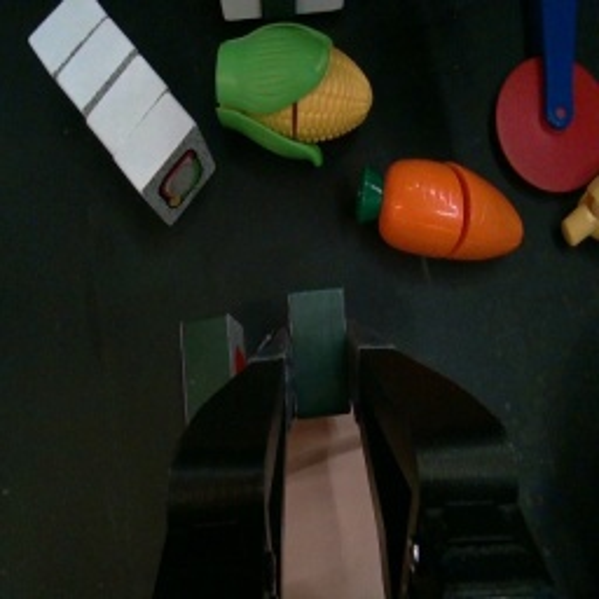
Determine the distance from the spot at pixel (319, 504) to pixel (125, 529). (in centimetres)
9.5 cm
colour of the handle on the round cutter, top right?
blue
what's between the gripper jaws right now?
a dark green rectangular block
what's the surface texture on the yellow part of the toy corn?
bumpy, kernel-like rows
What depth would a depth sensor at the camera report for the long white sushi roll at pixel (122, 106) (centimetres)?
17.0 cm
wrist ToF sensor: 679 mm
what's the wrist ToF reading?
679 mm
